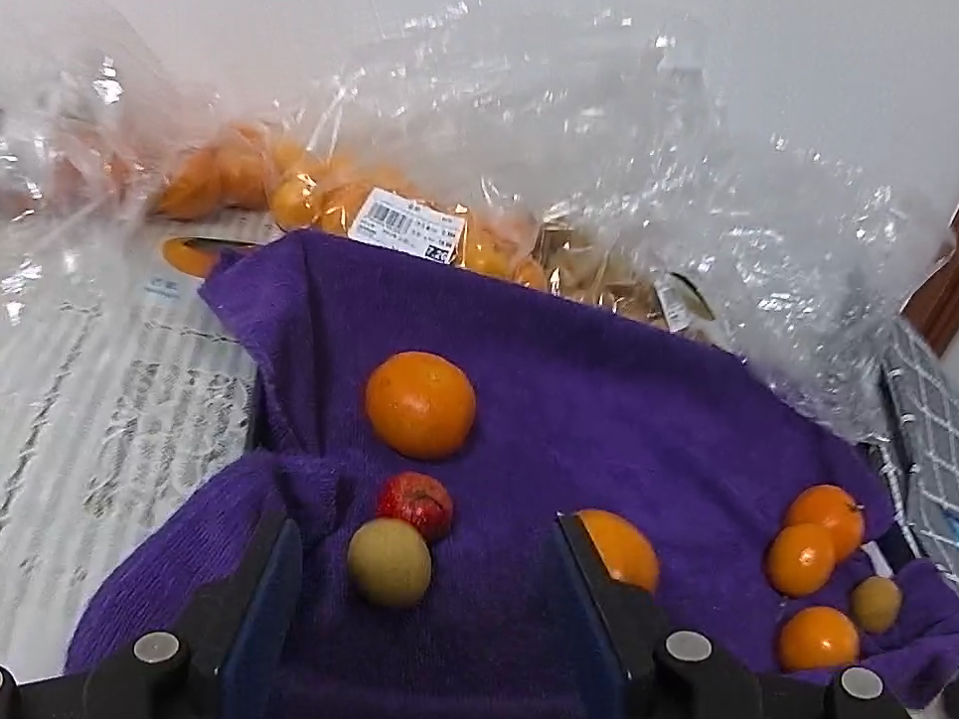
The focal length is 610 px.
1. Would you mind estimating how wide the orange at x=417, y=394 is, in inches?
1.5
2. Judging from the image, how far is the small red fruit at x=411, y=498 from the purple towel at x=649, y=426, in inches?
6.4
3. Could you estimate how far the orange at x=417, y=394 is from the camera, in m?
0.210
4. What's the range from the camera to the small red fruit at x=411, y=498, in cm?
18.3
